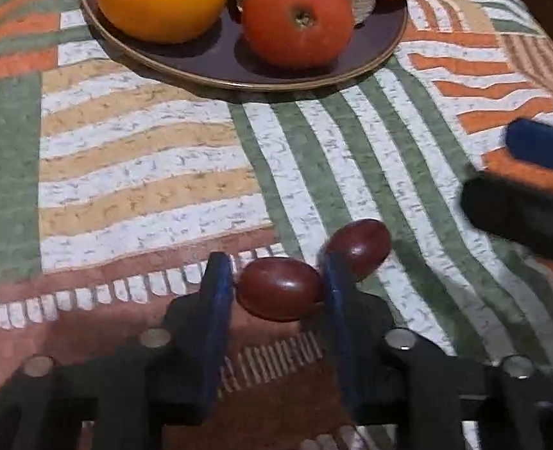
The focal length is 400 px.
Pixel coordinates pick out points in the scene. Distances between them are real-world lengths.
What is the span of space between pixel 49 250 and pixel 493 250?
7.02 inches

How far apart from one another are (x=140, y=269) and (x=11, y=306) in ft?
0.159

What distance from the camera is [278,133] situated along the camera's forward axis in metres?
0.160

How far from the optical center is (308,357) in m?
0.125

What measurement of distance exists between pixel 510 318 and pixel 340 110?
11.7 cm

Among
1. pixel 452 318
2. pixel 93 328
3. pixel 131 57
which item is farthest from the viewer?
pixel 131 57

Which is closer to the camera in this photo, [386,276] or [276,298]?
[276,298]

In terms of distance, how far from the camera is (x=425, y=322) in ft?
0.438

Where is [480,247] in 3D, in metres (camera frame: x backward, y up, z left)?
(-0.157, -0.012, -0.089)

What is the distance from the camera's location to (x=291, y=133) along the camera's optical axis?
0.161 meters

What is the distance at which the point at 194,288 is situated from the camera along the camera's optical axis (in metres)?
0.128

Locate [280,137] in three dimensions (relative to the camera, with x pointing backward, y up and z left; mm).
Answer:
(-160, 36, -1)

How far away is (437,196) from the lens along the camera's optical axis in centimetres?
16.4

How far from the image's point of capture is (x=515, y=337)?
13.2 centimetres

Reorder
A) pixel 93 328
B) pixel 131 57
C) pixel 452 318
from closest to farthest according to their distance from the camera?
pixel 93 328 → pixel 452 318 → pixel 131 57

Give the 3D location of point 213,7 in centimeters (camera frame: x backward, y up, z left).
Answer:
(-15.2, 9.4, 2.8)

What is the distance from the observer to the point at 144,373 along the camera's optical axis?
0.072 meters

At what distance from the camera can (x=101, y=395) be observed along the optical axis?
0.064 metres

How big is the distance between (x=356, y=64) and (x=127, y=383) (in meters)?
0.166

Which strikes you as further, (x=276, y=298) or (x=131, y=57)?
(x=131, y=57)

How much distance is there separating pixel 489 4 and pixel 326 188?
9.86 inches

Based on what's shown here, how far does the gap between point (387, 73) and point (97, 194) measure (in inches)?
5.95

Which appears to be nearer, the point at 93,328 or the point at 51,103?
the point at 93,328
